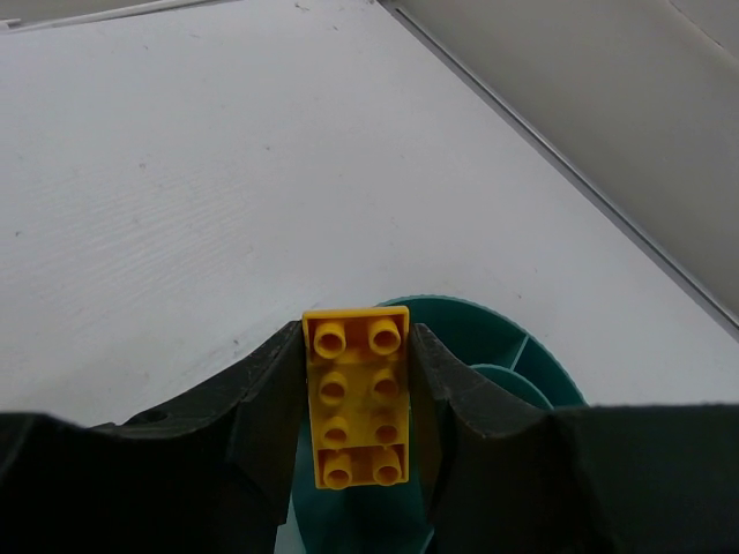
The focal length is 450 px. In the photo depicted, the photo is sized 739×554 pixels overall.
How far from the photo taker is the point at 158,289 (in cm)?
27.0

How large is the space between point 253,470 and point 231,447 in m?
0.014

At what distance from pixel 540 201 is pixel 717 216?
205mm

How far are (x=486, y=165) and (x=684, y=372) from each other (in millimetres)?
256

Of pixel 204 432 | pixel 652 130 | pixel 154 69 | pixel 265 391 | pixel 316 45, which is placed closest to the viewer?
pixel 204 432

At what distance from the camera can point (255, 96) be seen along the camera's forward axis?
379mm

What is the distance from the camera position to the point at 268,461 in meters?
0.093

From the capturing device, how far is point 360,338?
0.451 feet

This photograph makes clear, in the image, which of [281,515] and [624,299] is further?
[624,299]

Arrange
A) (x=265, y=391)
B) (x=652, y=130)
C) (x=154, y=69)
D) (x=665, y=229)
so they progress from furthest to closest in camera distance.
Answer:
(x=665, y=229), (x=652, y=130), (x=154, y=69), (x=265, y=391)

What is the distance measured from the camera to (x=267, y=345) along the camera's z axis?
120mm

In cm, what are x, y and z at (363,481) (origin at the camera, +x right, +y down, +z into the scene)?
(-0.3, 6.5, 14.7)

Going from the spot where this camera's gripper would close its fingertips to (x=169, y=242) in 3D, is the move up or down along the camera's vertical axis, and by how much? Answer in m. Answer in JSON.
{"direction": "up", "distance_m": 0.042}

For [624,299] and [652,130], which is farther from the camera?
[652,130]

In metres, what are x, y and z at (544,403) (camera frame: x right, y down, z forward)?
(0.068, 0.048, 0.179)

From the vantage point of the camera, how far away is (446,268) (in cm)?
35.7

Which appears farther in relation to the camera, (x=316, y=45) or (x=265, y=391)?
(x=316, y=45)

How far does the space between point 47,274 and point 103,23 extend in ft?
0.769

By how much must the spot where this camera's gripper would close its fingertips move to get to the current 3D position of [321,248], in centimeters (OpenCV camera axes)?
(-3.1, -4.1, 17.5)

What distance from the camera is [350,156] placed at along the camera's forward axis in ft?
1.253

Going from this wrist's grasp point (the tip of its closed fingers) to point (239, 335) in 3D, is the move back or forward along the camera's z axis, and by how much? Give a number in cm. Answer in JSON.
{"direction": "forward", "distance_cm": 12.4}

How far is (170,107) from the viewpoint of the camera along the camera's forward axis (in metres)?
0.341

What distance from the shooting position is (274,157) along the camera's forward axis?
0.352 metres

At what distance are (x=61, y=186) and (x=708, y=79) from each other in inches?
21.84

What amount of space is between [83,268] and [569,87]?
0.517 metres

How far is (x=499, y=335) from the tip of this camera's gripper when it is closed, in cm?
10.9

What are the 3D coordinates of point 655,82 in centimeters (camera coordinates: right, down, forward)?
(29.0, -20.6, 45.8)
